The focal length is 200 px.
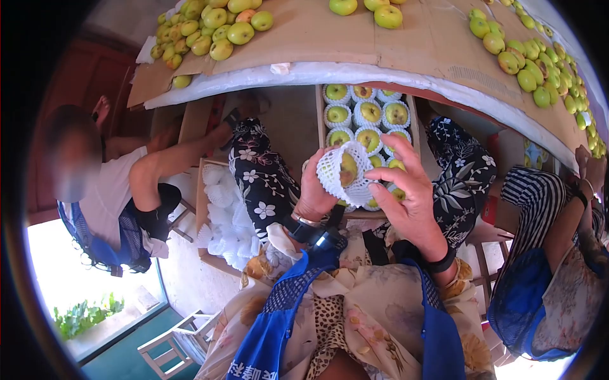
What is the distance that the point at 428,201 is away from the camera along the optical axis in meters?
0.206

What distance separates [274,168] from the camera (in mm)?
493

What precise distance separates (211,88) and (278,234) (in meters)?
0.394

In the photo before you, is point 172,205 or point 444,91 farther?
point 172,205

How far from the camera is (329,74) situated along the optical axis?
32.3cm

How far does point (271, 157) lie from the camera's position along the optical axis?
0.500m

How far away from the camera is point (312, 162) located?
12.28 inches

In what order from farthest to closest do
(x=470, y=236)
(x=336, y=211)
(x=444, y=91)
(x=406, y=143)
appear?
(x=470, y=236) → (x=336, y=211) → (x=444, y=91) → (x=406, y=143)

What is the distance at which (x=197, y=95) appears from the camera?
387 millimetres

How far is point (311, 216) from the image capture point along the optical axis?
1.084 ft

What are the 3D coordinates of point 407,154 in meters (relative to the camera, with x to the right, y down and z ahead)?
(0.103, -0.051, 0.217)

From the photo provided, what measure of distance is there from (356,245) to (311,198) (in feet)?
0.425

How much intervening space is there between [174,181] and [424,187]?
45.27 inches

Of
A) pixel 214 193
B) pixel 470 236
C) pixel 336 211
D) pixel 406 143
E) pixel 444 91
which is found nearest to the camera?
pixel 406 143

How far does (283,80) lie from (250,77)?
3.30 inches

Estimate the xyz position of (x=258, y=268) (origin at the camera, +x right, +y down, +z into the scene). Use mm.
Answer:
(-117, 132, 323)

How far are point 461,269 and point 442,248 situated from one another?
0.253ft

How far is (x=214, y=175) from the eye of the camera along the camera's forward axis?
600 millimetres

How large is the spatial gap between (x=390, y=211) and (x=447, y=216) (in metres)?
0.249

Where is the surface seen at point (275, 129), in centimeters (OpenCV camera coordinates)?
(-21.1, -29.8, 81.3)

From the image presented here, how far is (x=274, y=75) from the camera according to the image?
34.1 centimetres

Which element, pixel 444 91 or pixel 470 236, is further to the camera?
pixel 470 236
